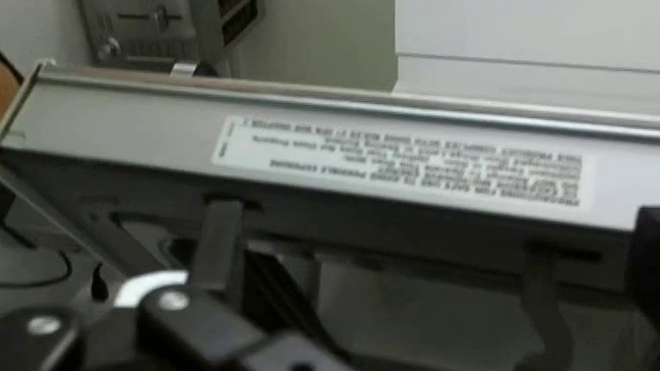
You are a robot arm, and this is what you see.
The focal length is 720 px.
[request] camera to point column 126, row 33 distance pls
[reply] Maybe 39.8 inches.
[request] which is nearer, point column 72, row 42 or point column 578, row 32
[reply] It's point column 578, row 32.
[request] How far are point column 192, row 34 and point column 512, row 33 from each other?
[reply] Somewhere around 17.0 inches.
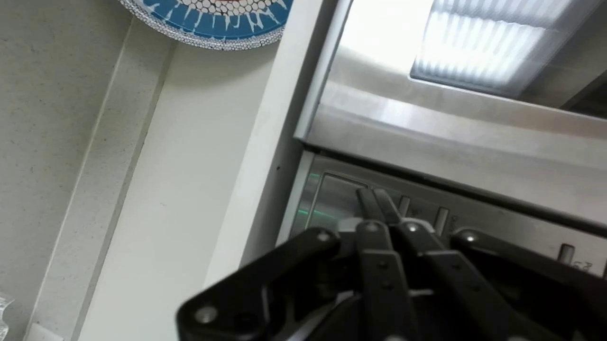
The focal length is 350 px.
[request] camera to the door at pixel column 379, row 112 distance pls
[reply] Maybe 7.5 inches.
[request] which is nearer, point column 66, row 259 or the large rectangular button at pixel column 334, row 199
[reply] It's the large rectangular button at pixel column 334, row 199.
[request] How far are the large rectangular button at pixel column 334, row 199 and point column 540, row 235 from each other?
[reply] Somewhere around 4.4 inches.
